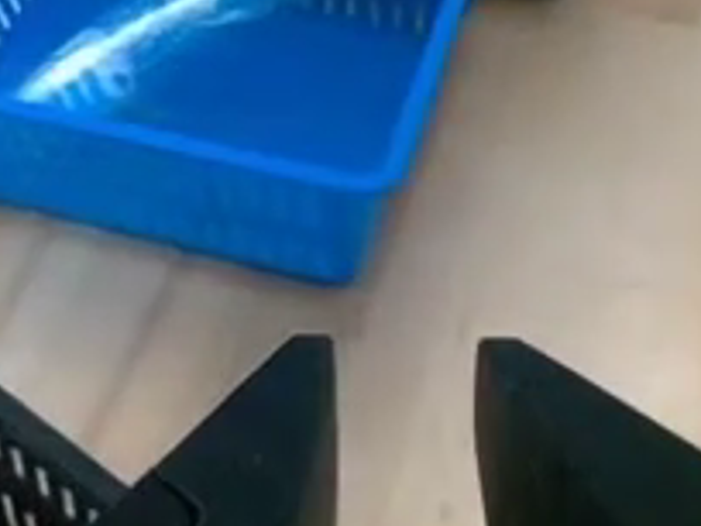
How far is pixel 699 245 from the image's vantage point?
28.7 cm

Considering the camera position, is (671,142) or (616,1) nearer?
(671,142)

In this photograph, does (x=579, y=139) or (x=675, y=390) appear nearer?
(x=675, y=390)

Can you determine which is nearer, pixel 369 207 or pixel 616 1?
pixel 369 207

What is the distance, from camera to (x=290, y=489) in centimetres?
7.5

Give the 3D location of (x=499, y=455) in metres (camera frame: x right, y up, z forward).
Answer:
(0.012, -0.016, 0.095)

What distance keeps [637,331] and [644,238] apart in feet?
0.09

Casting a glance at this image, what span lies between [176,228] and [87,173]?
27 millimetres

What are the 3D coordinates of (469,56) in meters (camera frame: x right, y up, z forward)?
(0.035, 0.061, 0.328)

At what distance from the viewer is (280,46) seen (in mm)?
324

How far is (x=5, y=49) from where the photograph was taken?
1.065ft

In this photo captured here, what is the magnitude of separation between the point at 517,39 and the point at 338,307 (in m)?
0.11

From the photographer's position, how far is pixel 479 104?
0.32m

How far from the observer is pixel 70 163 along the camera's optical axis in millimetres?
260

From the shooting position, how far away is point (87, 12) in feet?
1.09

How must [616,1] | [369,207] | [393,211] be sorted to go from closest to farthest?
[369,207] → [393,211] → [616,1]

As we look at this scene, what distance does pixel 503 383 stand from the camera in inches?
3.71

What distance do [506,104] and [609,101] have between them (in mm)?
29

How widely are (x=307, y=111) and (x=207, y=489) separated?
24.2 centimetres

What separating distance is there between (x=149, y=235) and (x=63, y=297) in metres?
0.03

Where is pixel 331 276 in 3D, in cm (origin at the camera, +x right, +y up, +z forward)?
(-0.5, -0.3, 27.5)

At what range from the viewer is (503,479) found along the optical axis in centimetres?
9.5

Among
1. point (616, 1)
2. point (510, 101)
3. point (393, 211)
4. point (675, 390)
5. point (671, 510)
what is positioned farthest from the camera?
point (616, 1)
